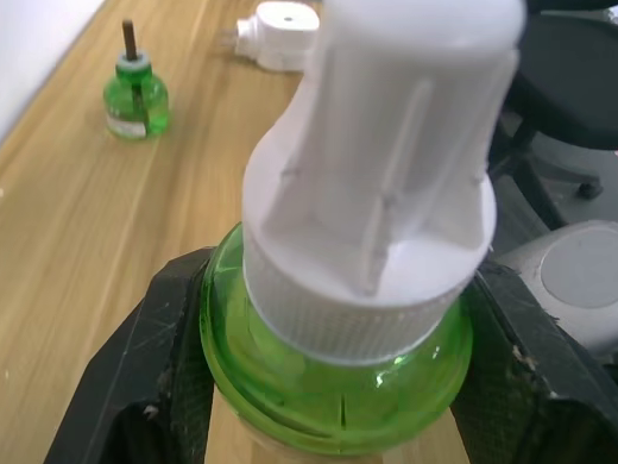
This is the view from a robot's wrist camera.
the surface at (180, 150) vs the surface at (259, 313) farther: The surface at (180, 150)
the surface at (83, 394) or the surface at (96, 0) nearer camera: The surface at (83, 394)
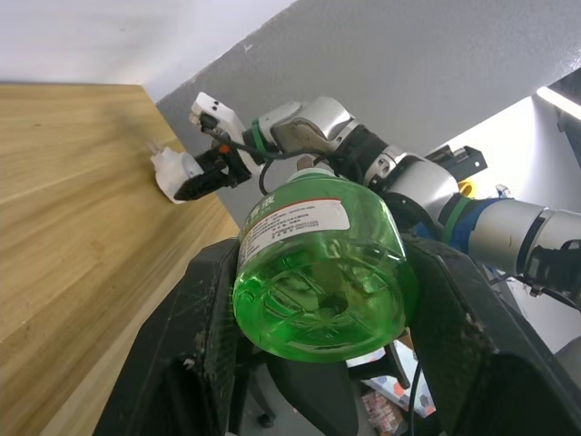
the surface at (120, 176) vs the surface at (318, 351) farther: The surface at (120, 176)
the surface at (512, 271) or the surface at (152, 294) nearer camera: The surface at (512, 271)
